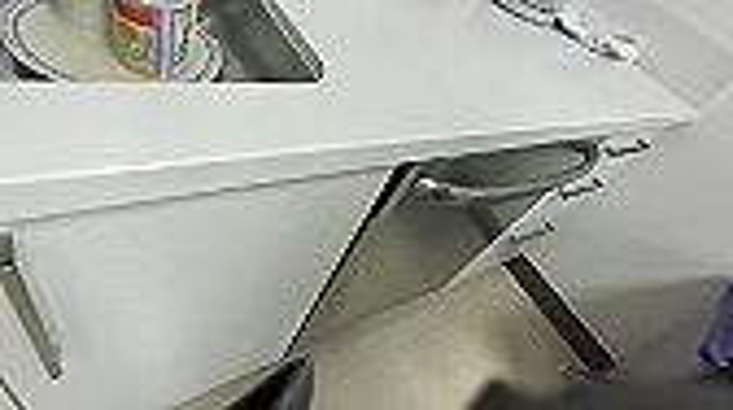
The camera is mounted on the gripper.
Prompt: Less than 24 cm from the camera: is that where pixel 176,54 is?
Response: No.

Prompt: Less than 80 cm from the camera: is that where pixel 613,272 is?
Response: No.

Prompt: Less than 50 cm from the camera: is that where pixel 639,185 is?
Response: No.

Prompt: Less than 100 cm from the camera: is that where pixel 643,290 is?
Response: No.

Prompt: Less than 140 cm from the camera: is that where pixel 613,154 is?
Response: Yes.

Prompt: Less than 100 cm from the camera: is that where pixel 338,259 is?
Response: Yes.

